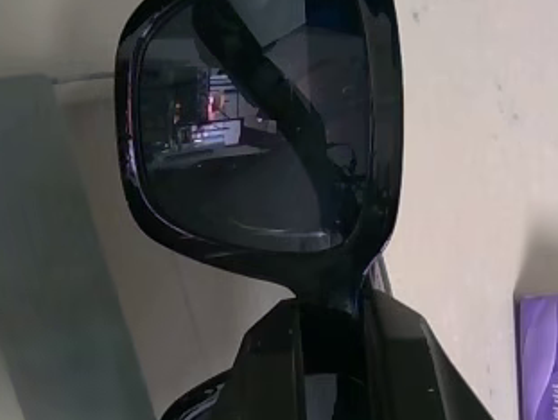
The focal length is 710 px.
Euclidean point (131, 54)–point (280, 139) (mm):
33
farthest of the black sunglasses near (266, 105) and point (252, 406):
black sunglasses near (266, 105)
